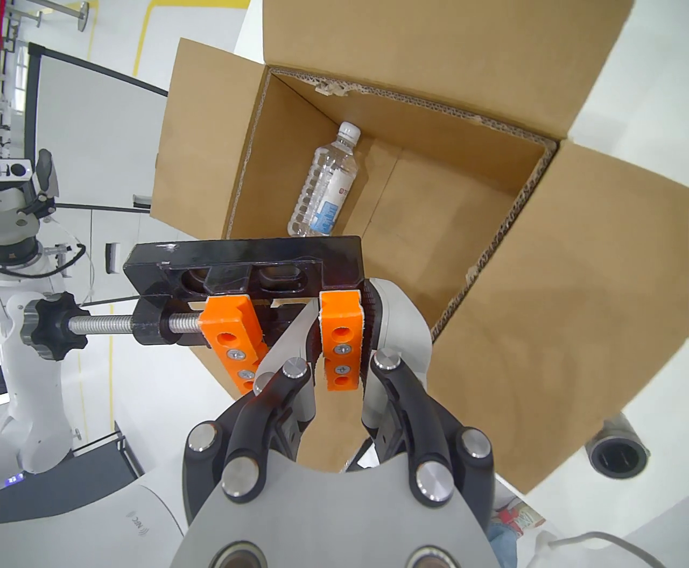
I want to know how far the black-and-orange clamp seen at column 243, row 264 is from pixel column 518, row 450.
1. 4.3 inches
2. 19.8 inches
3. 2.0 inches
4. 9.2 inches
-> 4.
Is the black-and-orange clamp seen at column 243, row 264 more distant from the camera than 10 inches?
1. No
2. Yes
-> 1.
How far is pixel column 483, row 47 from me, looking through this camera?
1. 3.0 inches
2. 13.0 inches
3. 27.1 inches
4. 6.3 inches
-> 4.
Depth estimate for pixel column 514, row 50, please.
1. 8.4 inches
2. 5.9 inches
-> 2.
